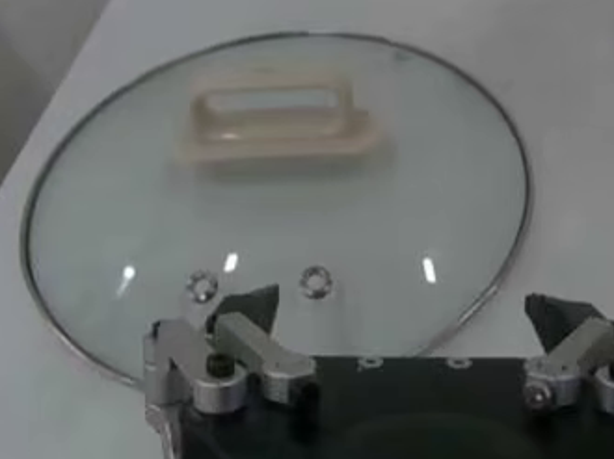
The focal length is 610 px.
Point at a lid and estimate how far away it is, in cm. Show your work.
Pixel: (304, 160)
Endpoints: (25, 224), (527, 176)
Size in the image = sqrt((527 - 25)^2 + (224 - 176)^2) = 504 px
Physical size ≈ 26.7 cm
Depth = focal length * physical size / size in the image = 610 * 26.7 / 504 = 32.3 cm
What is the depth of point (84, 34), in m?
0.681
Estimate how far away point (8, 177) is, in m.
0.353
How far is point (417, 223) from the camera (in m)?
0.308
